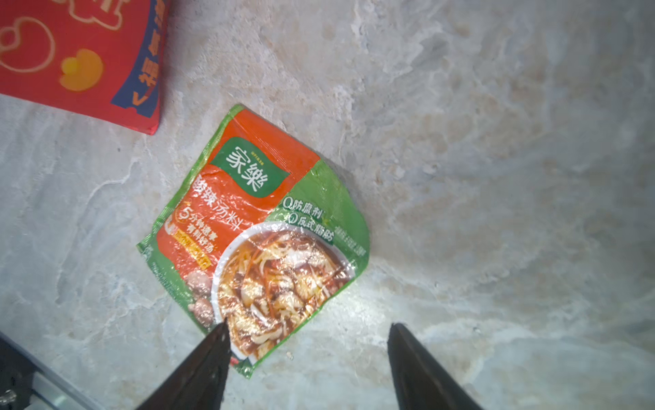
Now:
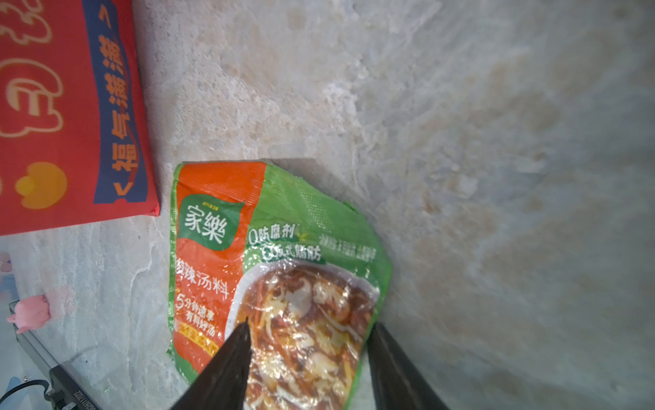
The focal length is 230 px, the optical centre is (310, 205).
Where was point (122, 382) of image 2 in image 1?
[42, 295]
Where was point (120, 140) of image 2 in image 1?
[151, 57]
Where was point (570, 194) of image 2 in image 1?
[440, 188]
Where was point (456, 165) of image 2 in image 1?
[397, 160]
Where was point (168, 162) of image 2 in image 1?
[179, 91]
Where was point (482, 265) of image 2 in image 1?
[395, 218]
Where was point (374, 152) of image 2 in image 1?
[355, 138]
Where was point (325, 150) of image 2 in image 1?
[324, 127]
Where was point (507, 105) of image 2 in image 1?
[427, 135]
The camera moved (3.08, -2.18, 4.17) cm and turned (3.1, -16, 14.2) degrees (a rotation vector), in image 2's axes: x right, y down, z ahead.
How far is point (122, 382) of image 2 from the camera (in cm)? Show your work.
Same point in image 1: (42, 295)
Lens distortion: small, but non-square pixels can throw off triangulation
Estimated depth ≈ 23.5 cm
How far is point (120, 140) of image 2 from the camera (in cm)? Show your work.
Same point in image 1: (151, 57)
Lens distortion: small, but non-square pixels can throw off triangulation
Estimated depth ≈ 12.1 cm
